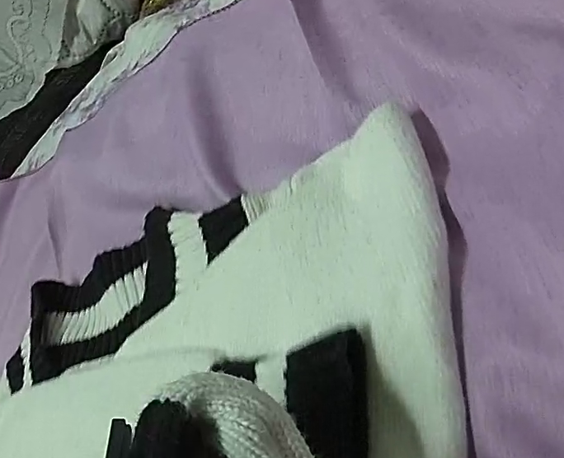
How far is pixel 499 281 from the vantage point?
130mm

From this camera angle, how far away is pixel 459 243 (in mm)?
142

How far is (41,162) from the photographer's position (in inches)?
16.62

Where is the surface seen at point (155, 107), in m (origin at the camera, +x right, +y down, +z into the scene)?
(-0.067, -0.069, 0.271)

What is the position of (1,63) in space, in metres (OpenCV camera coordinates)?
(-0.293, -0.194, 0.474)

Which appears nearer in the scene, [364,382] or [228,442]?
[228,442]

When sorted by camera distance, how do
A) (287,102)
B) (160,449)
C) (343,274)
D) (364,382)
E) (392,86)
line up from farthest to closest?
(287,102) > (392,86) > (343,274) > (364,382) > (160,449)

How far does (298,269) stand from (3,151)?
53.2 cm

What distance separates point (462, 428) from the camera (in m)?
0.116

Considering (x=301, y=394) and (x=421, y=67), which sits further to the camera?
(x=421, y=67)

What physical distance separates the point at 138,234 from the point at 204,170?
2.56 inches

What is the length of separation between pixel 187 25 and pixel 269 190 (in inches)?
4.75

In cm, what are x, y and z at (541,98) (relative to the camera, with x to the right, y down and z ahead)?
(8.0, -4.1, 13.5)

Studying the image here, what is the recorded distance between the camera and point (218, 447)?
10.2 centimetres

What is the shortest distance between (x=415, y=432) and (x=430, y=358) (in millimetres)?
19

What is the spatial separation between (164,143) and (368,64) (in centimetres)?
12.4

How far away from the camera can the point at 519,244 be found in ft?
0.425

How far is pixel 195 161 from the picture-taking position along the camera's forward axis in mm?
239

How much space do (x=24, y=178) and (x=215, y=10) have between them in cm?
27.6

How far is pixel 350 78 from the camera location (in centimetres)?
19.0

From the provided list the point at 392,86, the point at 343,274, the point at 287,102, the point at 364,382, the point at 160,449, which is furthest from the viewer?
the point at 287,102

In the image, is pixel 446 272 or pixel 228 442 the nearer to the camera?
pixel 228 442

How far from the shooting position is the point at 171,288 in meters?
0.221
